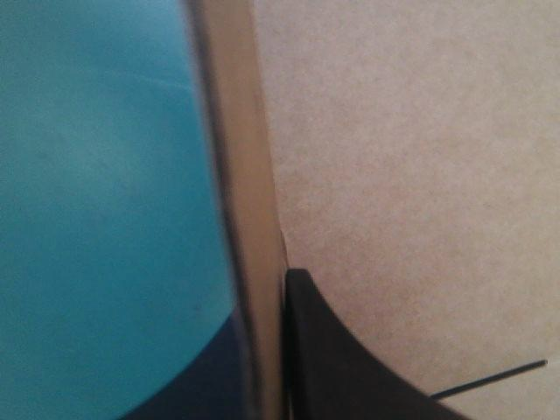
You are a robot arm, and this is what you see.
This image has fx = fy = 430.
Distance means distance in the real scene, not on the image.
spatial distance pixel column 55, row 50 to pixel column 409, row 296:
24.8 centimetres
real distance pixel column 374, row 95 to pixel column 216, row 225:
11.6 centimetres
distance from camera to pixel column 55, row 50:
25.9 centimetres
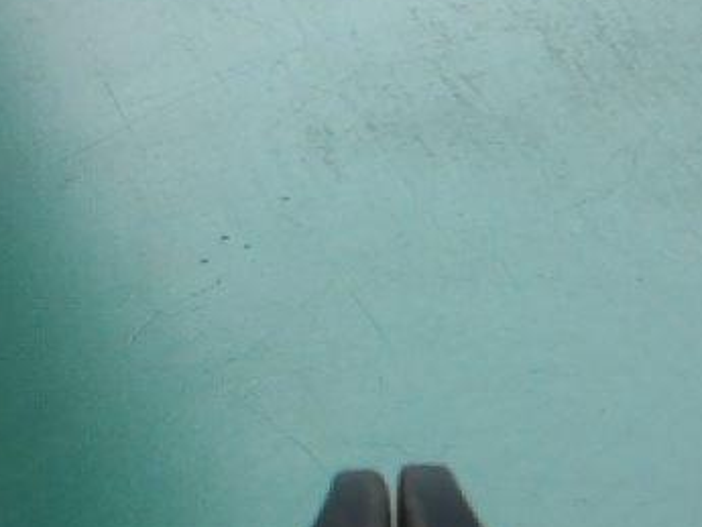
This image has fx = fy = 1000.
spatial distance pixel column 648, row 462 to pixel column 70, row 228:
23.3 centimetres
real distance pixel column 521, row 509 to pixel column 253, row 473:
8.3 centimetres
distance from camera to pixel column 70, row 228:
39.7 centimetres
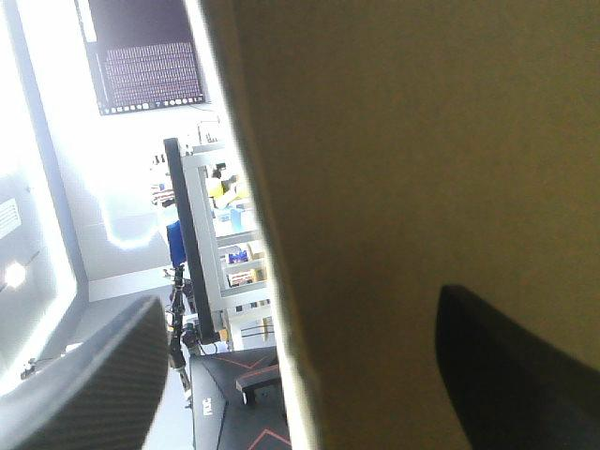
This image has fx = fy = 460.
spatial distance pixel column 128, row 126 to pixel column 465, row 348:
362.4 centimetres
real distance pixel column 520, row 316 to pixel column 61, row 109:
372.1 centimetres
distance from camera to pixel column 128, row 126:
344.3 centimetres
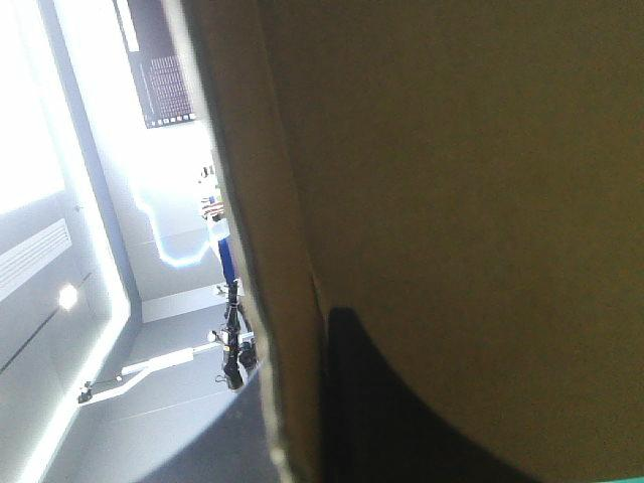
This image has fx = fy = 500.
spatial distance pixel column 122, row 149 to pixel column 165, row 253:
79.3 centimetres
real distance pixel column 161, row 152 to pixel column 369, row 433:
354.0 centimetres
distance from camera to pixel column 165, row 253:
362.6 centimetres
